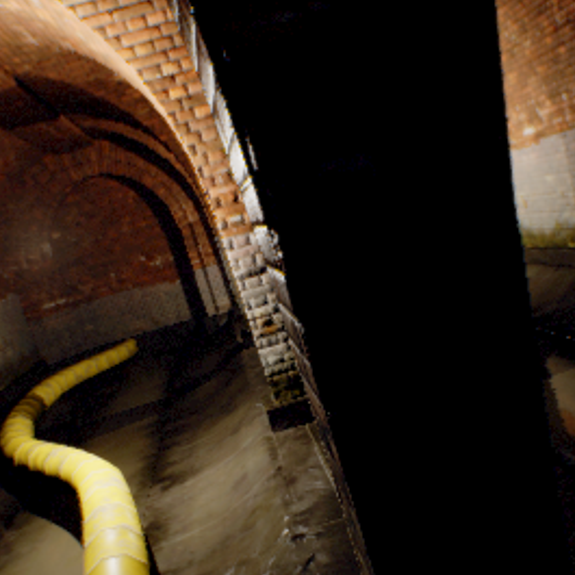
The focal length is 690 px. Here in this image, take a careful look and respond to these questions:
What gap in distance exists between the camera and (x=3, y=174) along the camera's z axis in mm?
14005

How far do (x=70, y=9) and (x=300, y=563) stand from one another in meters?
4.24

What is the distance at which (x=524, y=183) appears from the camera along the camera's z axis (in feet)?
38.3

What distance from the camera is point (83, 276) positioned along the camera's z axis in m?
16.4

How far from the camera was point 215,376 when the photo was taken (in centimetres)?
1101

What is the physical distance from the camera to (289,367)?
645 centimetres

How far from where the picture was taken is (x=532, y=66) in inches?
404

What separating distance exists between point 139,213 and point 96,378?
4003 mm

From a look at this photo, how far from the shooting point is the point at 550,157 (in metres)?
10.6

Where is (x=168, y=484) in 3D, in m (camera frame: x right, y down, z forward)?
(-1.21, 2.02, 6.80)

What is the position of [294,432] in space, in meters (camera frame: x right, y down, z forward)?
(0.06, 1.36, 6.23)

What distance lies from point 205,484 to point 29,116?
23.4ft

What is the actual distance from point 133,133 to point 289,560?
11710 millimetres

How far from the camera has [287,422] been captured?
20.9 ft

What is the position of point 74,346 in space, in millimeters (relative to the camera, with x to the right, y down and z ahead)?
(-4938, 1462, 16202)

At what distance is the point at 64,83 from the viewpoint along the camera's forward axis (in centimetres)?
962
